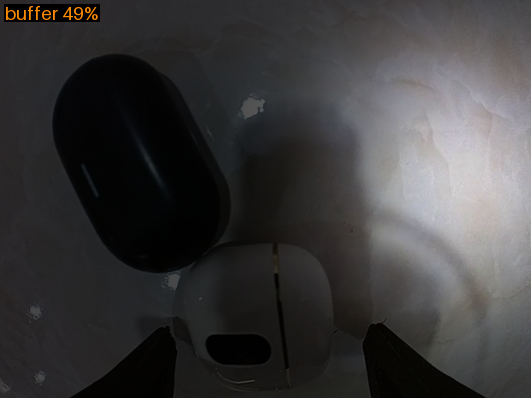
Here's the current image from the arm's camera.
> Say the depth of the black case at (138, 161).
approximately 0.064 m
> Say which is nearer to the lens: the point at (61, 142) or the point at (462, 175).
the point at (61, 142)
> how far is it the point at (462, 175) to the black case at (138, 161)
approximately 0.104 m
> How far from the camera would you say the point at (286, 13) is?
approximately 0.076 m
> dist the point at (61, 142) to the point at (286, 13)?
approximately 0.077 m
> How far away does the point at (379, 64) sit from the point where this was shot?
approximately 0.079 m
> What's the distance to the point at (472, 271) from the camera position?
approximately 0.092 m
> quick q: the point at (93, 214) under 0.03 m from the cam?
no
